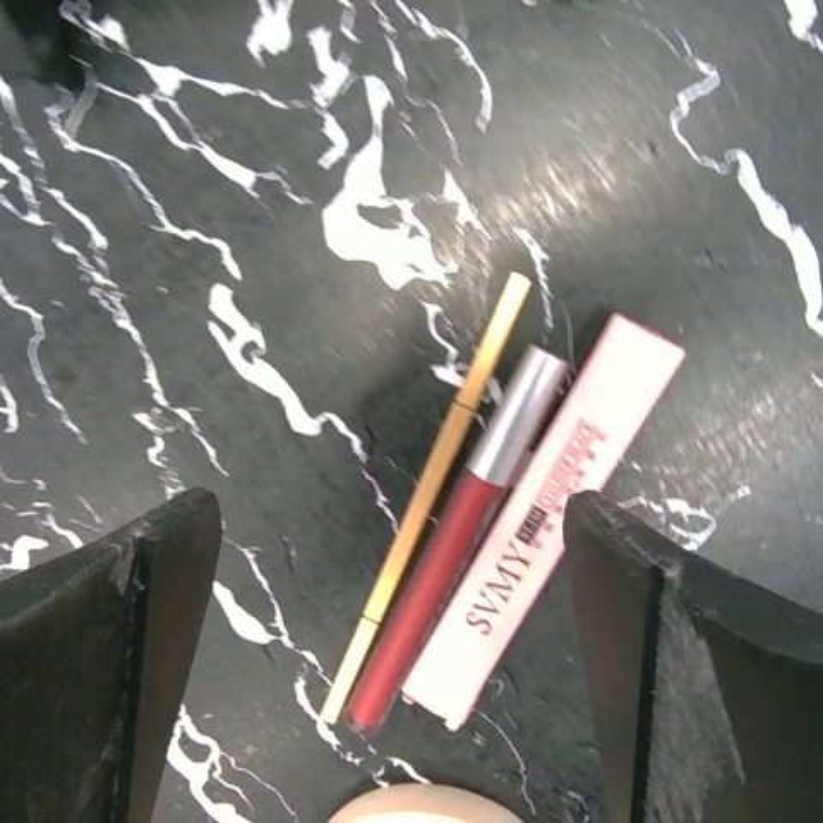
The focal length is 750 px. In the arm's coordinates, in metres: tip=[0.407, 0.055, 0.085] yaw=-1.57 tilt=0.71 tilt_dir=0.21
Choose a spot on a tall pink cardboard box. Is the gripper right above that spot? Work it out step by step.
Tall pink cardboard box: pixel (635, 360)
Where the gripper would land: (438, 436)
Gap right in the image ≈ 0.053 m
Gap up in the image ≈ 0.024 m
Image right, in the arm's axes = (cos(yaw), sin(yaw)) = (cos(-1.57), sin(-1.57)) = (0.001, -1.000)
Image up, in the arm's axes = (-sin(yaw), cos(yaw)) = (1.000, 0.001)
Move = gap right × image right + gap up × image up = 0.053 × (0.001, -1.000) + 0.024 × (1.000, 0.001) = (0.024, -0.053) m
Goal = tip + move = (0.407, 0.055) + (0.024, -0.053) = (0.431, 0.002) m
Distance to move = √(0.024² + (-0.053)²) = 0.058 m
Lined up (within 0.02 m)? 0.058 ≥ 0.02, so no
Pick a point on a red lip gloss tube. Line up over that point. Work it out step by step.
Red lip gloss tube: pixel (534, 386)
Where the gripper would land: (438, 436)
Gap right in the image ≈ 0.027 m
Gap up in the image ≈ 0.016 m
Image right, in the arm's axes = (cos(yaw), sin(yaw)) = (cos(-1.57), sin(-1.57)) = (0.001, -1.000)
Image up, in the arm's axes = (-sin(yaw), cos(yaw)) = (1.000, 0.001)
Move = gap right × image right + gap up × image up = 0.027 × (0.001, -1.000) + 0.016 × (1.000, 0.001) = (0.016, -0.027) m
Goal = tip + move = (0.407, 0.055) + (0.016, -0.027) = (0.423, 0.028) m
Distance to move = √(0.016² + (-0.027)²) = 0.031 m
Lined up already (within 0.02 m)? 0.031 ≥ 0.02, so no
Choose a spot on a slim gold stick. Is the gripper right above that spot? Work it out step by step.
Slim gold stick: pixel (513, 299)
Where the gripper would land: (438, 436)
Gap right in the image ≈ 0.021 m
Gap up in the image ≈ 0.040 m
Image right, in the arm's axes = (cos(yaw), sin(yaw)) = (cos(-1.57), sin(-1.57)) = (0.001, -1.000)
Image up, in the arm's axes = (-sin(yaw), cos(yaw)) = (1.000, 0.001)
Move = gap right × image right + gap up × image up = 0.021 × (0.001, -1.000) + 0.040 × (1.000, 0.001) = (0.040, -0.021) m
Goal = tip + move = (0.407, 0.055) + (0.040, -0.021) = (0.447, 0.034) m
Distance to move = √(0.040² + (-0.021)²) = 0.045 m
Lined up (within 0.02 m)? 0.045 ≥ 0.02, so no
